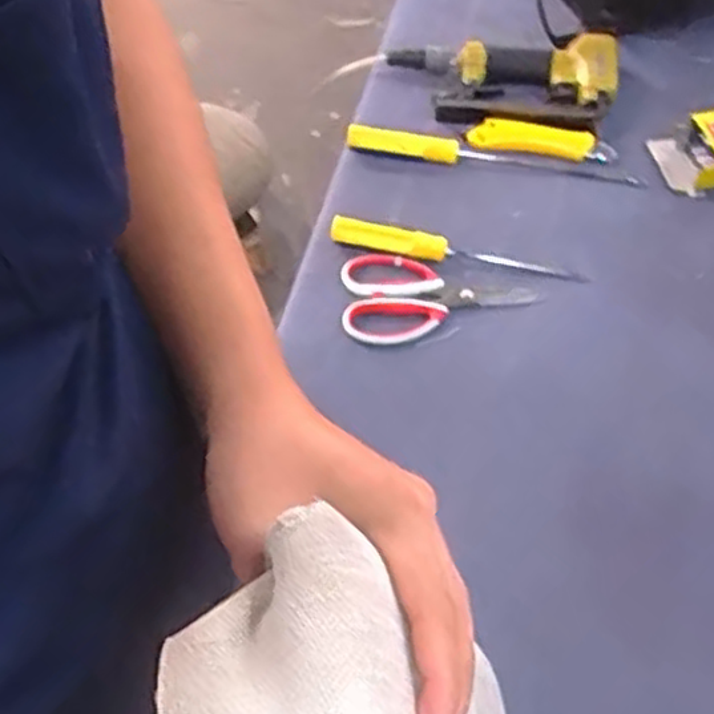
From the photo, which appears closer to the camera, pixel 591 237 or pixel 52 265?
pixel 52 265

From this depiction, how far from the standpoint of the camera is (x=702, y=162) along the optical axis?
0.953 meters

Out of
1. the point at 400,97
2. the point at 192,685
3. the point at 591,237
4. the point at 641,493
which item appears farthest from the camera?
the point at 400,97

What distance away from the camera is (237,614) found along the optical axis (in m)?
0.316

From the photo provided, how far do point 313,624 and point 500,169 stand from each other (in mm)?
722

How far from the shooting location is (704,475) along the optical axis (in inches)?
30.87

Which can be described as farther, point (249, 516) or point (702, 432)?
point (702, 432)

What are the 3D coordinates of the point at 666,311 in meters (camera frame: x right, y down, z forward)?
(0.304, -0.044, 0.851)

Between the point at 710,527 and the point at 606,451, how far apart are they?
0.367 ft

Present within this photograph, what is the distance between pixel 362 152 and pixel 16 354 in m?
0.709

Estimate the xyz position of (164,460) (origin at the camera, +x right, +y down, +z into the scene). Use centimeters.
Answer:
(-8.4, 4.5, 38.9)

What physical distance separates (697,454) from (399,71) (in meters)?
0.548

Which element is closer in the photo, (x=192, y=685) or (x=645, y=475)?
(x=192, y=685)

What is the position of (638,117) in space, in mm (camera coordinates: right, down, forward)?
(342, -290, 1056)

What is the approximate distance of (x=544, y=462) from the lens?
81.1 cm

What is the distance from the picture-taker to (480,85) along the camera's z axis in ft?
3.274

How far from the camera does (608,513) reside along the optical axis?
2.566ft

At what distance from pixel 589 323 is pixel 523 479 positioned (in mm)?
170

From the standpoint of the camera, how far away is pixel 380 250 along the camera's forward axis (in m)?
0.875

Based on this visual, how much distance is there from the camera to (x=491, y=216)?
90.0 cm

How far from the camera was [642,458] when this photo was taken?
80.4 cm

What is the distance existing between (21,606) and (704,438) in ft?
2.118

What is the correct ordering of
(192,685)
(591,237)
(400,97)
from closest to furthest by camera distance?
(192,685)
(591,237)
(400,97)
